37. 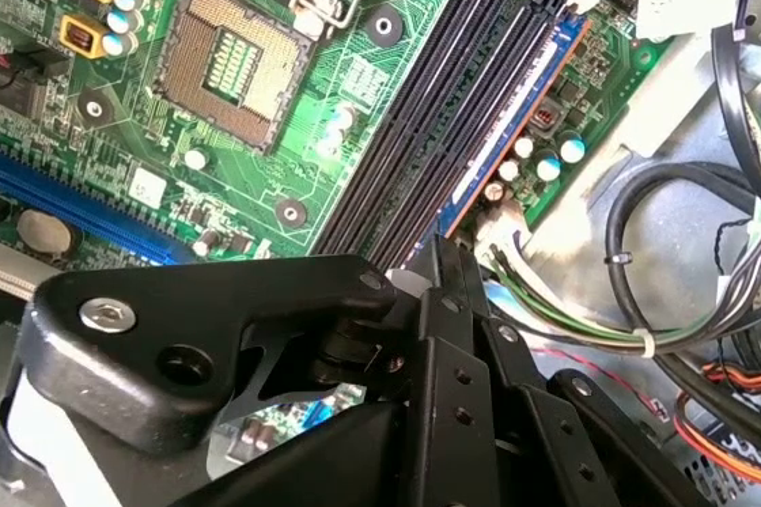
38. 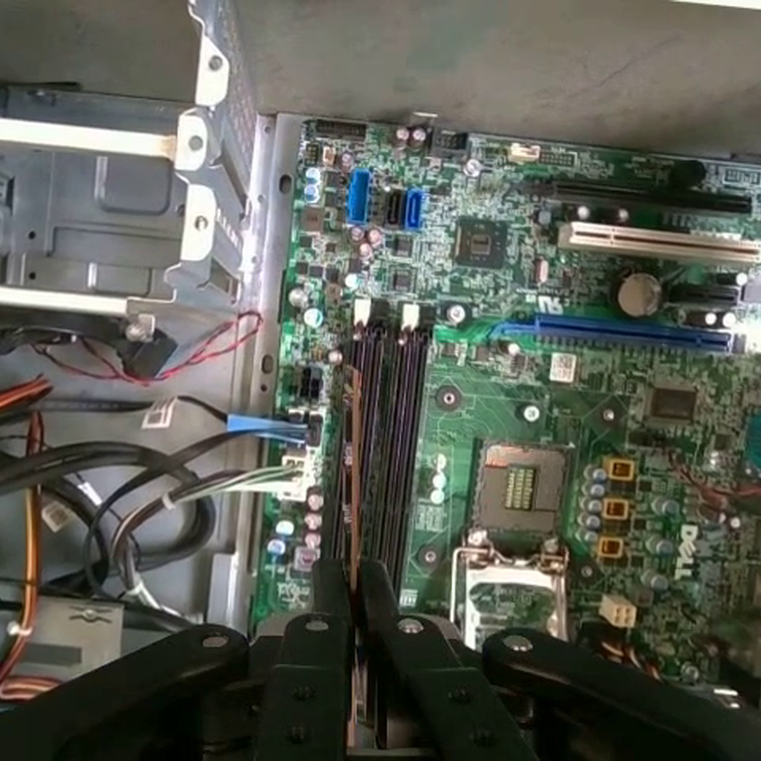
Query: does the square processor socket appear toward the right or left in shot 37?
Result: Left
